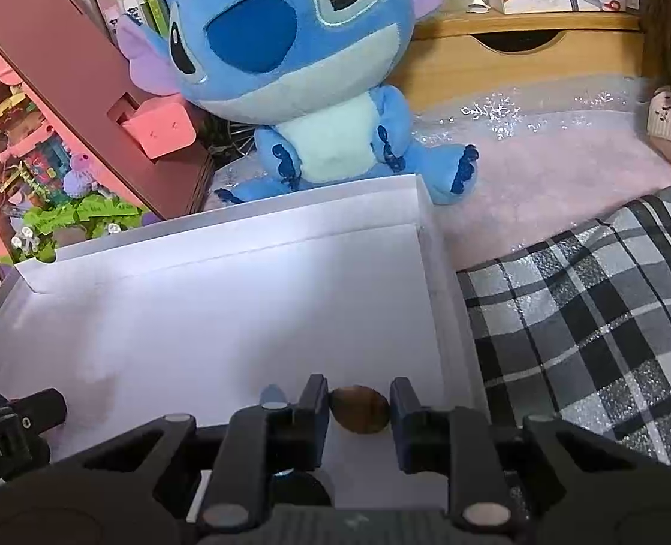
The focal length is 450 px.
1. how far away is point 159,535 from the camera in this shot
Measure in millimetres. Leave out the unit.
49
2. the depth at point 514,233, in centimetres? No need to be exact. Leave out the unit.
23
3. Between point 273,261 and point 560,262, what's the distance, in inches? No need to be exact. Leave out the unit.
6
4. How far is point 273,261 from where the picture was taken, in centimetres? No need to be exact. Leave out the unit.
24
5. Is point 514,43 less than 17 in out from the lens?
Yes
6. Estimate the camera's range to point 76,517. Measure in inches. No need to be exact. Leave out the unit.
2
